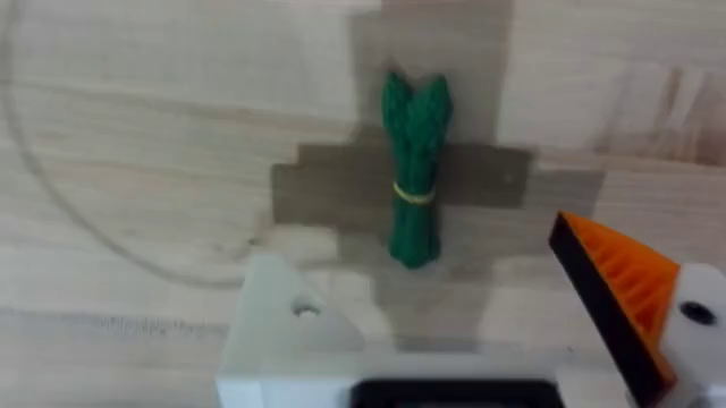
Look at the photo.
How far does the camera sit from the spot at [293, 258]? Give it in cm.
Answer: Close to 24.4 cm.
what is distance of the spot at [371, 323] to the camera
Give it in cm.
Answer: 27.0 cm, roughly.
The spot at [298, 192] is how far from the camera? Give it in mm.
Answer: Maybe 223 mm.
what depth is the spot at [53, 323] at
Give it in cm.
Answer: I'd say 26.1 cm.
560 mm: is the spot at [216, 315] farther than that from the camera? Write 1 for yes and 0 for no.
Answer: 0
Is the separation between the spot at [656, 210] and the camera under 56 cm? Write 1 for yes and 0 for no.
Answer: 1
